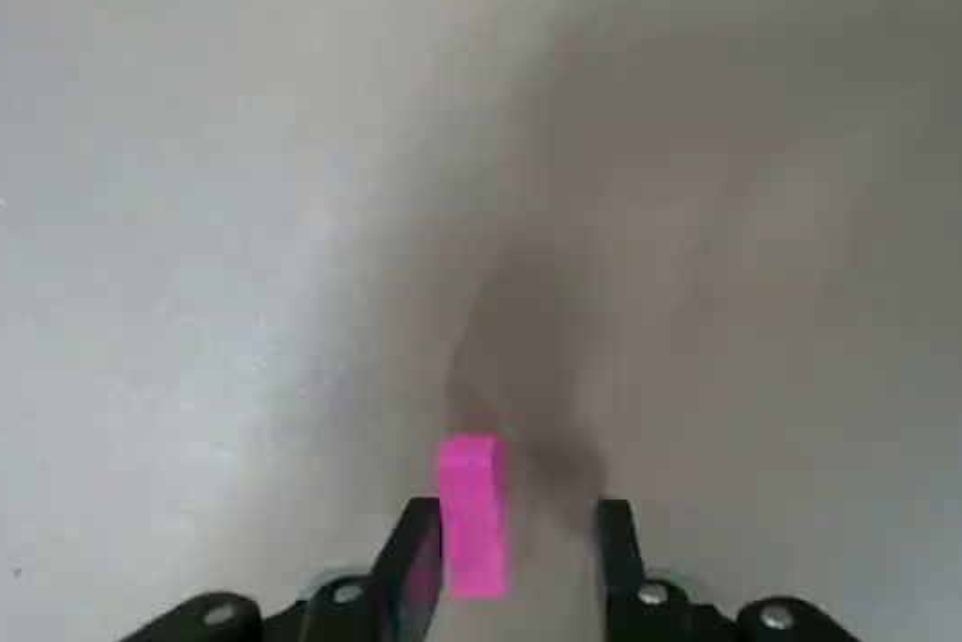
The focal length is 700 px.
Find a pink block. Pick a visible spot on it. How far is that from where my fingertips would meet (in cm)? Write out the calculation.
Where the fingertips would meet: pixel (521, 534), depth: about 15.6 cm
Pink block: pixel (472, 504), depth: about 14.6 cm
Forward = object depth - fingertip depth = 14.6 - 15.6 = -1.0 cm
Right of the fingertips: about -0.9 cm
Down from the fingertips: about -1.0 cm
Distance = sqrt(forward^2 + right^2 + down^2) = sqrt((-1.0)^2 + (-0.9)^2 + (-1.0)^2) = 1.7 cm
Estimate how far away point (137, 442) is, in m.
0.168
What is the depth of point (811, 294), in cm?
15.0
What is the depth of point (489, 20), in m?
0.144
